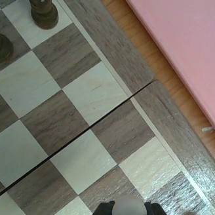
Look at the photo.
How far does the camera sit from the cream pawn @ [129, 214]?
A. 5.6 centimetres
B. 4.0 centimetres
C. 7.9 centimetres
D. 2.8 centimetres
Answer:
C
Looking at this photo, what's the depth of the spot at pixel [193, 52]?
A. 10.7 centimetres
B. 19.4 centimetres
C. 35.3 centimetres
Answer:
B
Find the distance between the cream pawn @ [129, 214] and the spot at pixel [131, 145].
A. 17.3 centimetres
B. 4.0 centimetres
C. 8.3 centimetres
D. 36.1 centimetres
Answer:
C
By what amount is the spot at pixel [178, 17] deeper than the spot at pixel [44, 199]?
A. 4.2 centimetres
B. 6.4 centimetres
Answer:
A
